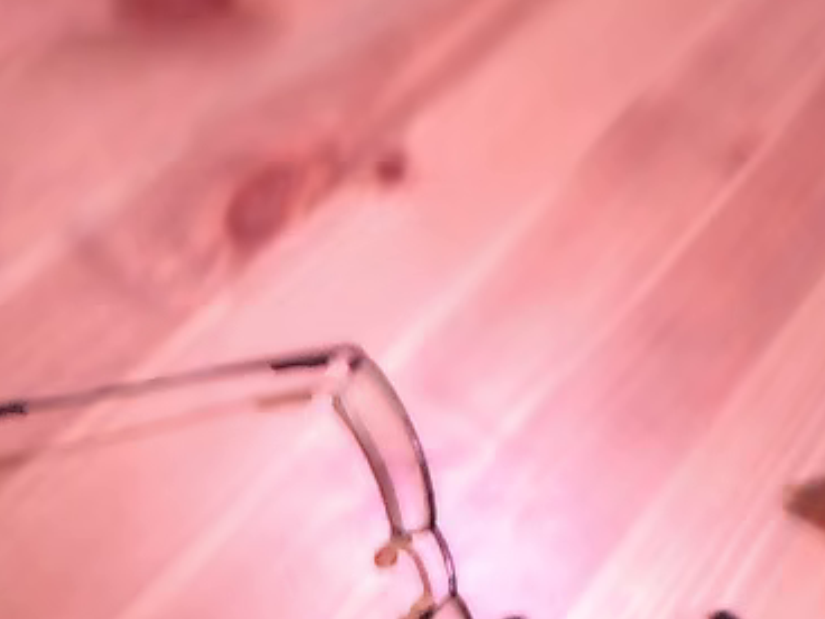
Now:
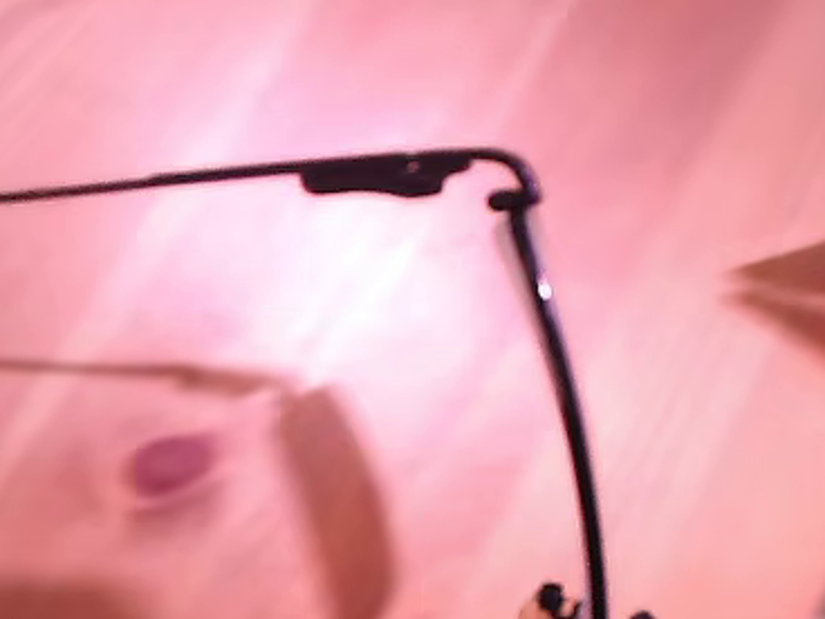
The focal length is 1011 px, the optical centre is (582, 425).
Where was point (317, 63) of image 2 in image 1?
[526, 258]
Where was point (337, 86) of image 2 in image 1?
[536, 272]
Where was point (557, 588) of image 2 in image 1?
out of view
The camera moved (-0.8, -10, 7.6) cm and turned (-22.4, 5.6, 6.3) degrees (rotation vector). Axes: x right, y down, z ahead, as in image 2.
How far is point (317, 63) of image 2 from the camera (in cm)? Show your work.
Same point in image 1: (526, 258)
Lens distortion: small
Without the rotation = (526, 258) rotated by (22.4, -5.6, -6.3) degrees = (362, -191)
Disparity in y = -191 - 63 = -254 px
Pixels from centre = -191 - 425 = -616 px
Depth = (focal length * move down - pixels from centre * move ahead) / disparity = (1011 * (-10) - (-616) * 7.6) / (-254) = (-10110 - (-4681.6)) / (-254) = -5428.4 / (-254) = 21.4 cm
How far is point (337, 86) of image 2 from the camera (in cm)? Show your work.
Same point in image 1: (536, 272)
Lens distortion: small
Without the rotation = (536, 272) rotated by (22.4, -5.6, -6.3) degrees = (377, -173)
Disparity in y = -173 - 86 = -259 px
Pixels from centre = -173 - 425 = -598 px
Depth = (focal length * move down - pixels from centre * move ahead) / disparity = (1011 * (-10) - (-598) * 7.6) / (-259) = (-10110 - (-4544.8)) / (-259) = -5565.2 / (-259) = 21.5 cm
